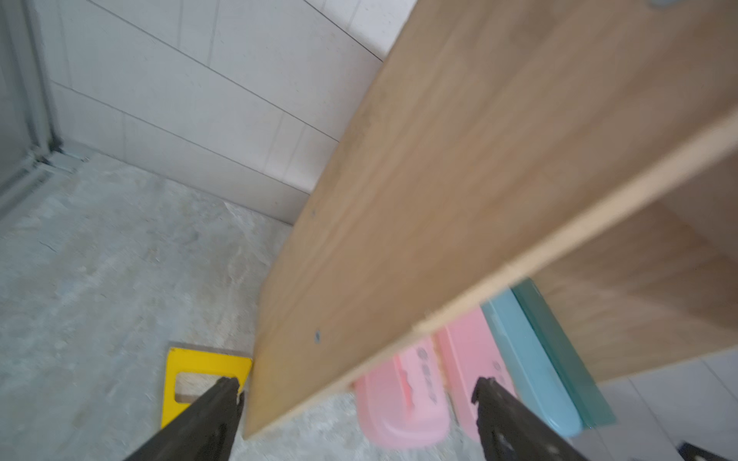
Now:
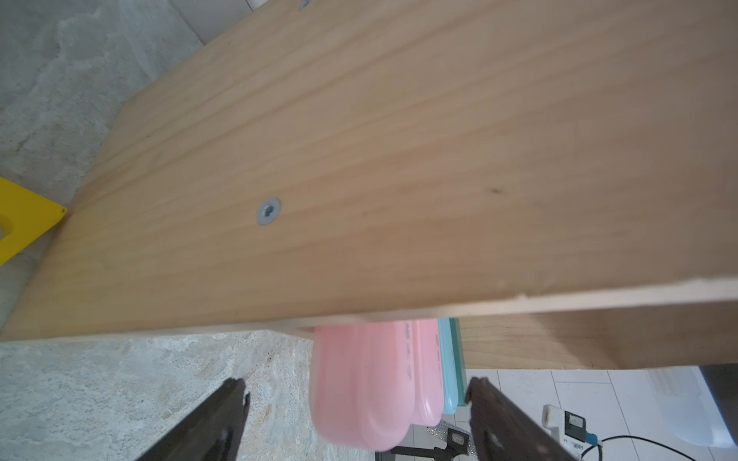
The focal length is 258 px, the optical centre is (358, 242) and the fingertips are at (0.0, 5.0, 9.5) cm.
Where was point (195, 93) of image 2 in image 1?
[286, 273]
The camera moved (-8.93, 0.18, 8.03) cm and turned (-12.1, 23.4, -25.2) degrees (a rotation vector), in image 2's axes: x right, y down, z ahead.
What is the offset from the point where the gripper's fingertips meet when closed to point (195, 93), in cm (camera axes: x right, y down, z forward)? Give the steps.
In image 1: (286, 273)
Lens distortion: small, but non-square pixels can throw off triangulation
Depth ≈ 17.1 cm
Right of the camera ≈ -10.8 cm
Down from the camera ≈ -9.3 cm
Offset = (right, down, depth) - fingertips = (-10.8, -9.3, 17.1) - (0.0, 5.0, 9.5) = (-10.8, -14.3, 7.6) cm
Between the fingers? no
